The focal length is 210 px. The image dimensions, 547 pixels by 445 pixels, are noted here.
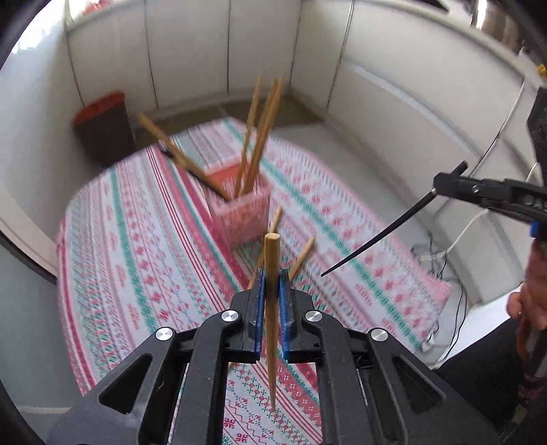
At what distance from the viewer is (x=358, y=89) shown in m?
0.72

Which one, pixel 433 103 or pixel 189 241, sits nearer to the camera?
pixel 189 241

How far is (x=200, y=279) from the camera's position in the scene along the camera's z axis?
0.28 meters

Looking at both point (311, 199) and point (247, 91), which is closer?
point (311, 199)

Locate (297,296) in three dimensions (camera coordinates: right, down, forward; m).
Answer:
(0.011, 0.034, 0.094)

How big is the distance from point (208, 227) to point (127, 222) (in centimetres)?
15.8

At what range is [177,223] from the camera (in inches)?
12.61

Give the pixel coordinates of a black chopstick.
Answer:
(376,240)

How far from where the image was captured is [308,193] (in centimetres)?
38.2

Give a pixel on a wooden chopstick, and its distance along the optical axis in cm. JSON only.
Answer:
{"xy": [272, 308], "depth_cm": 11.2}

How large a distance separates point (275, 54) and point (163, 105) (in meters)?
0.68

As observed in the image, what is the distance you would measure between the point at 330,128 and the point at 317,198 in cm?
82.4

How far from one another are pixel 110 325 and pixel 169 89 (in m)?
1.08

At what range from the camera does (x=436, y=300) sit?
0.28 m

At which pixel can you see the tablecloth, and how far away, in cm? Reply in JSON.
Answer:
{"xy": [137, 260], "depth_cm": 27.5}

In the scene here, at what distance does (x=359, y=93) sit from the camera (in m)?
0.72

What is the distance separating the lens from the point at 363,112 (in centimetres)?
75.6

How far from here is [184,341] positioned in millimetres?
66

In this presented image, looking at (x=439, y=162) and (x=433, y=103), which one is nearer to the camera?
(x=433, y=103)

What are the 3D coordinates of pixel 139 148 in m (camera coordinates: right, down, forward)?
(-0.638, -0.359, 0.807)
